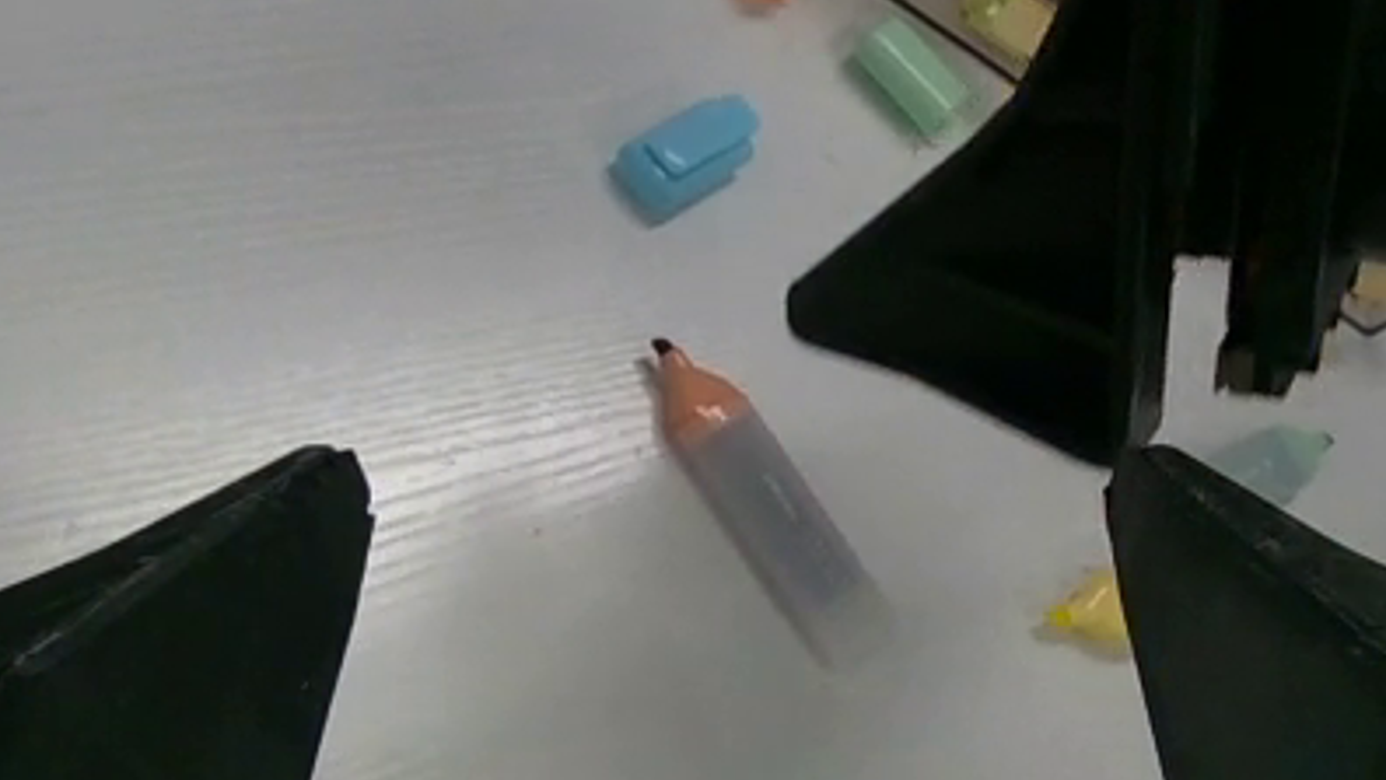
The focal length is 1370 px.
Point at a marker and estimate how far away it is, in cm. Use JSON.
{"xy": [726, 445], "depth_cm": 37.1}
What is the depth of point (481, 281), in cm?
36.4
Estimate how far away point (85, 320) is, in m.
0.311
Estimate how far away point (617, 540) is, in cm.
34.8
